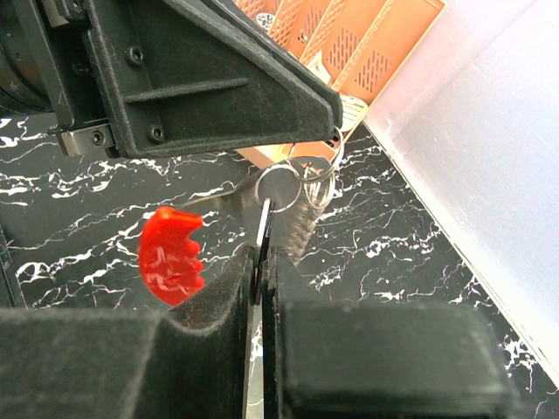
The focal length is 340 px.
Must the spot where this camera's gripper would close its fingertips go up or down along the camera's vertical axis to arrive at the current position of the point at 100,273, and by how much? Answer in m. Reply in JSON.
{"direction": "down", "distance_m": 0.068}

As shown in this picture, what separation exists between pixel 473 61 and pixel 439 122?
4.81 inches

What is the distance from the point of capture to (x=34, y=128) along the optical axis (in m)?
0.540

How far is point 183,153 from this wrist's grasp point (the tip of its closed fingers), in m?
0.053

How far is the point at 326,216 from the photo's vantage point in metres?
0.636

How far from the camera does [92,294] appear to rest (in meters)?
0.457

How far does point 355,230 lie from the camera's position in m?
0.643

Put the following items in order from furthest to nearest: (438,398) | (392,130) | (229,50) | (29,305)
(392,130) > (29,305) > (229,50) > (438,398)

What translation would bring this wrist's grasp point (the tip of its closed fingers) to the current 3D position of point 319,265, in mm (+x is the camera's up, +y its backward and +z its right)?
(-73, -435, 74)

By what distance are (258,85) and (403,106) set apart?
2.277 feet

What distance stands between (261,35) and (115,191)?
47.6 centimetres

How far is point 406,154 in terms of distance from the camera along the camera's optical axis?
0.763 metres

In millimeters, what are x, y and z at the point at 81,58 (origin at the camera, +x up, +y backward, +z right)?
(61, -134, -79)

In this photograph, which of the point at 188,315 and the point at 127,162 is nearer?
the point at 188,315

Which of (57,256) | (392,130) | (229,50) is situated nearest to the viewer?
(229,50)

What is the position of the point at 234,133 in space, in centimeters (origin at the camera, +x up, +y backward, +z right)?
(3.2, -13.6, -1.8)

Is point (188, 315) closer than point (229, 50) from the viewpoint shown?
Yes

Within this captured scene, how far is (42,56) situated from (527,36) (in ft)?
2.156

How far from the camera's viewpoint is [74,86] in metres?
0.133

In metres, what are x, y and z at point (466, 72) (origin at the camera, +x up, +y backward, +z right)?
(0.252, -0.613, 0.337)

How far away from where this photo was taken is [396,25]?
639 mm

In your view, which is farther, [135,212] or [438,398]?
[135,212]

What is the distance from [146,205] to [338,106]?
18.64 inches

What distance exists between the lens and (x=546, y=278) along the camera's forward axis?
2.009 feet

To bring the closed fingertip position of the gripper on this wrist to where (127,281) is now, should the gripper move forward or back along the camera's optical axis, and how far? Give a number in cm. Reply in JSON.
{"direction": "forward", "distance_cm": 32.9}

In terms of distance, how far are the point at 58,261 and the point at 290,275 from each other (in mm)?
474

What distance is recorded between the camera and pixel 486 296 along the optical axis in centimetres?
66.9
